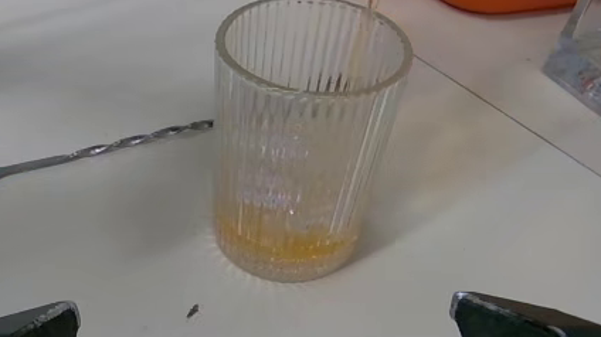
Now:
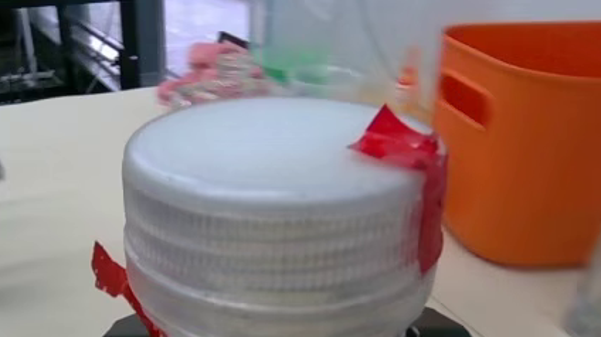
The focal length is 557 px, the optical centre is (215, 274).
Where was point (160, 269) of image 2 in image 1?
moved
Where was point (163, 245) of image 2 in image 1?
moved
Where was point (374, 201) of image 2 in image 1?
moved
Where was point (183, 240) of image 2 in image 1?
moved
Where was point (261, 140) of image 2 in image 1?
out of view
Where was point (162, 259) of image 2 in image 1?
moved
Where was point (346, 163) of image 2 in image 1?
out of view
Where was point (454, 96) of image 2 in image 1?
out of view
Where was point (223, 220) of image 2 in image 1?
out of view
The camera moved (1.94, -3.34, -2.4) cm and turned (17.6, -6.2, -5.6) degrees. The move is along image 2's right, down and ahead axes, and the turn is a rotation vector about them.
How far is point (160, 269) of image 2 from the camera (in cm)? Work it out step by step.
Match in image 1: it moved, so can't triangulate
Depth: about 6.4 cm
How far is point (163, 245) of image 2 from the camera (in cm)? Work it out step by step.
Match in image 1: it moved, so can't triangulate
Depth: about 6.2 cm
